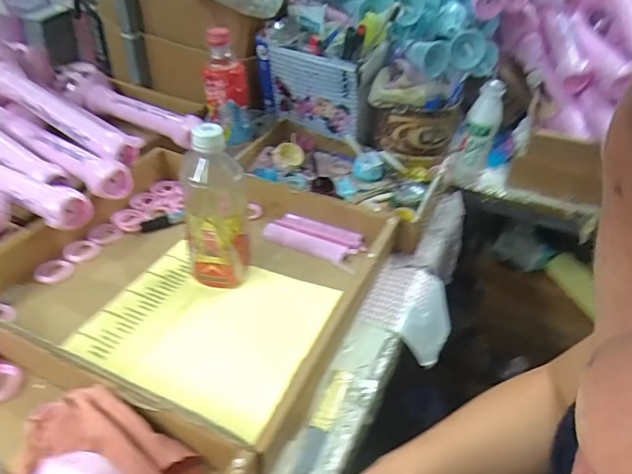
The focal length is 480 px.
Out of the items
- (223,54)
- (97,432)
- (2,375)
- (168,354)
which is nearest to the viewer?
(97,432)

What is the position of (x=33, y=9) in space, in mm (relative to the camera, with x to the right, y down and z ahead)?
(-595, -479, 1006)

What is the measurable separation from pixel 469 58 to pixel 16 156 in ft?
2.116

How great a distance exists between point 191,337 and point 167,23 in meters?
0.526

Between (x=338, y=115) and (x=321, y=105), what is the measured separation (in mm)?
31

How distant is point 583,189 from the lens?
0.720 metres

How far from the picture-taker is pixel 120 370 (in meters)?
0.482

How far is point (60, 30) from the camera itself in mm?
971

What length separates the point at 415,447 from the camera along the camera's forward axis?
360 millimetres

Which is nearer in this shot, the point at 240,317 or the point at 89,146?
the point at 240,317

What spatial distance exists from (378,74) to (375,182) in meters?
0.170

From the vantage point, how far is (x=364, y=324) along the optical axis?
530 mm

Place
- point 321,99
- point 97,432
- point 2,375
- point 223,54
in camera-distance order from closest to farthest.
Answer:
point 97,432
point 2,375
point 223,54
point 321,99

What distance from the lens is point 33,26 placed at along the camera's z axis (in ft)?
3.110

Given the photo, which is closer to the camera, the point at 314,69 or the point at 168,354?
the point at 168,354

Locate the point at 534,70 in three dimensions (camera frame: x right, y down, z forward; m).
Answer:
(0.380, -0.290, 0.831)

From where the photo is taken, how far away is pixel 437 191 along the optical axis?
672 mm

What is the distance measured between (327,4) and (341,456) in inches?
28.54

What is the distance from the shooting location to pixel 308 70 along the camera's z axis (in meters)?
0.735

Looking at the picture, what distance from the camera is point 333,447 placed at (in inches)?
16.45

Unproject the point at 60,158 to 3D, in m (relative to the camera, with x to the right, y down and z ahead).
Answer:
(-0.334, -0.103, 0.622)

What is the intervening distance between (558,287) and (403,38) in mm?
580

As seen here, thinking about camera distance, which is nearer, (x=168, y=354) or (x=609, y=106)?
(x=168, y=354)
